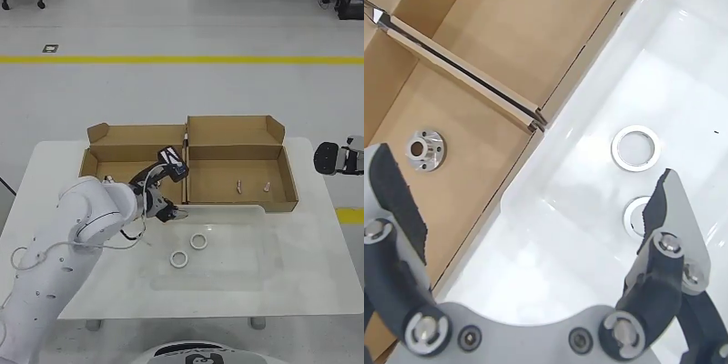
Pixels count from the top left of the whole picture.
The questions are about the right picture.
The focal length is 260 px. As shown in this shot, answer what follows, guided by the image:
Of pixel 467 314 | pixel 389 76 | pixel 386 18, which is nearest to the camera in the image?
pixel 467 314

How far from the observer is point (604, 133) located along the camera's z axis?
29.7cm

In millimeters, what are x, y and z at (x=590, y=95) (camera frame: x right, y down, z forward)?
(51, -100, 297)

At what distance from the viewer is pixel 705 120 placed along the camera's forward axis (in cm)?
28.3

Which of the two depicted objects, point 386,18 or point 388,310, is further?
point 386,18

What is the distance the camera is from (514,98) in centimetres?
24.3

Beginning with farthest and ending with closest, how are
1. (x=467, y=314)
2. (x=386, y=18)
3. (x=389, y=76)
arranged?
(x=389, y=76) > (x=386, y=18) > (x=467, y=314)

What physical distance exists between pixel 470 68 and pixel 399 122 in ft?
0.511

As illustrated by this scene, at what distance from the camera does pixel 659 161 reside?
290 millimetres

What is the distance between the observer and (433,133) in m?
0.320

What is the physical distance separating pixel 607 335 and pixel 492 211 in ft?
0.867

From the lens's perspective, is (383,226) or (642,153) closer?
(383,226)

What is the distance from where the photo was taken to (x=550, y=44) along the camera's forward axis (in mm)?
301

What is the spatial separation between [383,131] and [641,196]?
34.2 centimetres

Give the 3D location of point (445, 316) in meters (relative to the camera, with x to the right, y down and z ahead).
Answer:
(-0.024, 0.032, 0.062)

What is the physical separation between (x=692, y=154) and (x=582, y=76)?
14.5 cm

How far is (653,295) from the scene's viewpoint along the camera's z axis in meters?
0.077

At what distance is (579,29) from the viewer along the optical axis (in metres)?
0.295

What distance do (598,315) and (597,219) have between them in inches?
9.35

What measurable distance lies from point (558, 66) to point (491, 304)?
0.296 meters

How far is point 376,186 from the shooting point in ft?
0.268

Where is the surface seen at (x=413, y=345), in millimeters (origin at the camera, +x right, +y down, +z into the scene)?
(-29, 36, 56)

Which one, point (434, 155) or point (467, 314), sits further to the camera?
point (434, 155)
